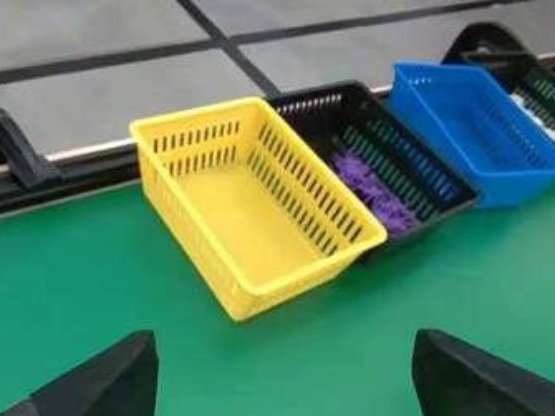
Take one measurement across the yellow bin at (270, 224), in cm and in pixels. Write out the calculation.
Actual span ~ 10.8 cm
Opposite edges: (177, 238), (308, 148)
Span in the image = sqrt((308 - 177)**2 + (238 - 148)**2) = 159 px
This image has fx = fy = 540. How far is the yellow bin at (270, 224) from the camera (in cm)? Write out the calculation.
Depth = focal length * actual span / span in the image = 540 * 10.8 / 159 = 36.7 cm
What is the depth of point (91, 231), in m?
0.353
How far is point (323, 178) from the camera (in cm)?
35.8
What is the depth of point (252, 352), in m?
0.327
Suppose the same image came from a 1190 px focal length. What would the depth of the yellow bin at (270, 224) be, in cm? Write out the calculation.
Depth = focal length * actual span / span in the image = 1190 * 10.8 / 159 = 80.8 cm
